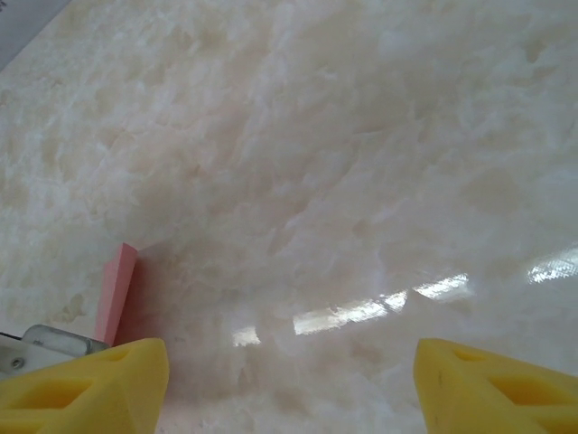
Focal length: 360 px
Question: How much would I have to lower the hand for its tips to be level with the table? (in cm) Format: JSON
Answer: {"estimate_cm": 15.3}

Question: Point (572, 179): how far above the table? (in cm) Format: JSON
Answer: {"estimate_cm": 0.0}

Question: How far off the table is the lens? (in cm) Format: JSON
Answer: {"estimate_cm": 24.1}

